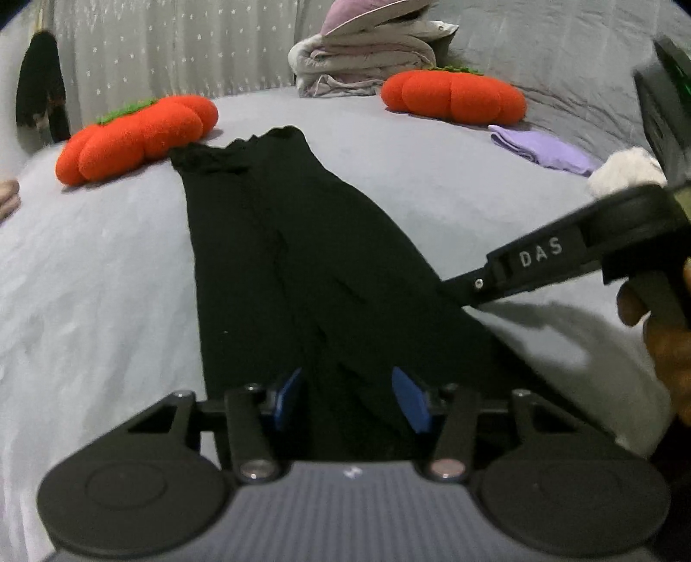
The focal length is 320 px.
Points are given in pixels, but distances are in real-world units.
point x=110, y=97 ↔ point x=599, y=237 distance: 283.5 centimeters
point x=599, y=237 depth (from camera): 9.0 centimeters
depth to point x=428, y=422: 9.1 centimeters
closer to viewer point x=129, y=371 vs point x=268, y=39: point x=129, y=371
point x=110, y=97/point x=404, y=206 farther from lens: point x=110, y=97
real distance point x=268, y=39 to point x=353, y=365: 264.0 centimeters
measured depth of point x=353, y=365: 16.4 centimeters
